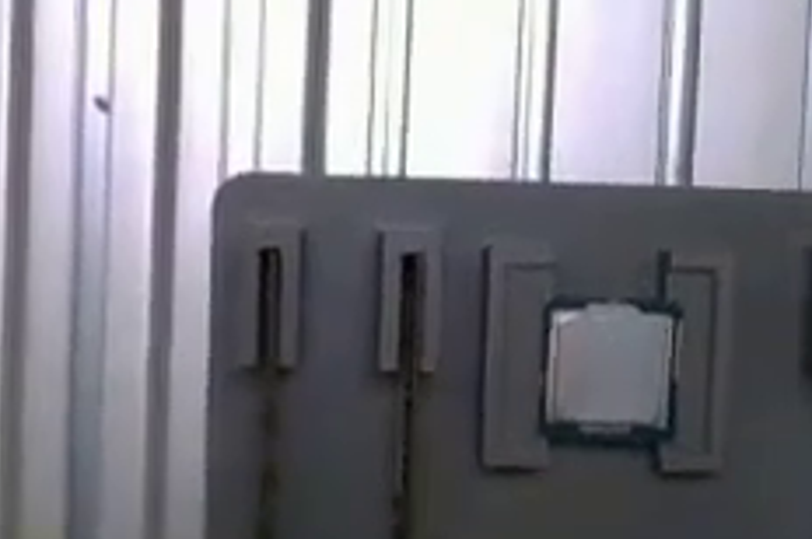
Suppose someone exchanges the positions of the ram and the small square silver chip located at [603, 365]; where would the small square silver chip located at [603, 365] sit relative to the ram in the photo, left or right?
left
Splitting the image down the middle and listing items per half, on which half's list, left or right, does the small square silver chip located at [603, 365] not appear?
left
